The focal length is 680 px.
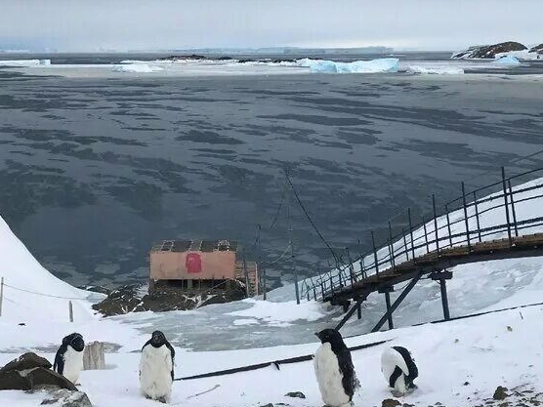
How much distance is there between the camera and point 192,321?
1784 centimetres

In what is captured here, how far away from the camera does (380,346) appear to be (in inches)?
439

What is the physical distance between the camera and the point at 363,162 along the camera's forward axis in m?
41.7

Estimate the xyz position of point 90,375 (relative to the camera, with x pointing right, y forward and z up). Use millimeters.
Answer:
(-3005, 11461, -2819)

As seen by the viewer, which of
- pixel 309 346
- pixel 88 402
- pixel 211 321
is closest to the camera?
pixel 88 402

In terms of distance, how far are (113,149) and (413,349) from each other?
3863 cm

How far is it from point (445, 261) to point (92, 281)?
1439 cm

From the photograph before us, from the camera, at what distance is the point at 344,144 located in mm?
47755

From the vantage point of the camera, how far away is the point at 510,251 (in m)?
13.5

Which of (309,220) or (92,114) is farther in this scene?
(92,114)

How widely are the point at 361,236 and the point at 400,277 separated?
12817mm

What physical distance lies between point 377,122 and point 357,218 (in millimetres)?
28645

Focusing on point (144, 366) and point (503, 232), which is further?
point (503, 232)

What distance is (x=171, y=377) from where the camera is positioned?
925 cm

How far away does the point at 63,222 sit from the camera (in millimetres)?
31102

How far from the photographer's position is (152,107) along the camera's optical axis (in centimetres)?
7243

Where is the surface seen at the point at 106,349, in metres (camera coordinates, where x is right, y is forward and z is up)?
(-3.35, 14.02, -2.94)

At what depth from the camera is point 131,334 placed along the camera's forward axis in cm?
1606

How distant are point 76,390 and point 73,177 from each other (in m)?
31.6

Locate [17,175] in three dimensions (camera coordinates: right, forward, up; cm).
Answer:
(-1427, 3761, 159)

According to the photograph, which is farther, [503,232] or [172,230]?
[172,230]

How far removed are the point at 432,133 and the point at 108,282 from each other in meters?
33.0

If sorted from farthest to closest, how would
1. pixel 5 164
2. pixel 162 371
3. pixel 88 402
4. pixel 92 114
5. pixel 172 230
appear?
pixel 92 114, pixel 5 164, pixel 172 230, pixel 162 371, pixel 88 402
